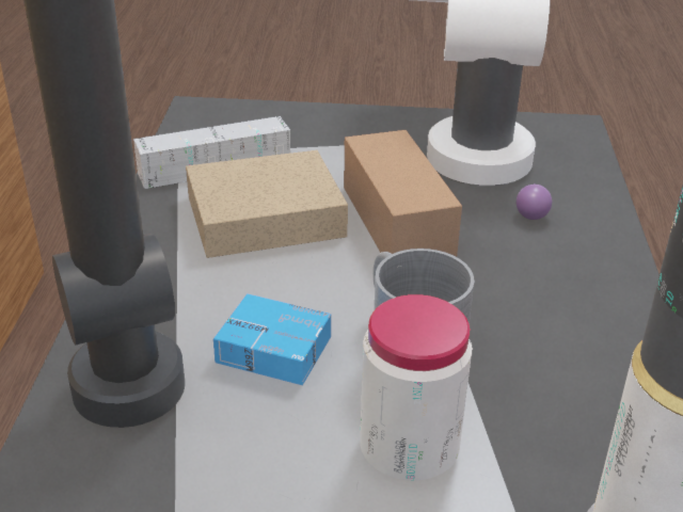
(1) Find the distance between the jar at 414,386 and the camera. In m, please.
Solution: 0.668m.
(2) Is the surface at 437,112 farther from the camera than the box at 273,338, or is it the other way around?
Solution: The surface at 437,112.
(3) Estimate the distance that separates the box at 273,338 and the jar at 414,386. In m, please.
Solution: 0.195m.
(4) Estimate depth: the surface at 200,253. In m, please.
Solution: 0.983m.
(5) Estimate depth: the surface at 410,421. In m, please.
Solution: 0.688m.
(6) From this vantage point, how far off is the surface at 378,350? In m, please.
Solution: 0.673m.
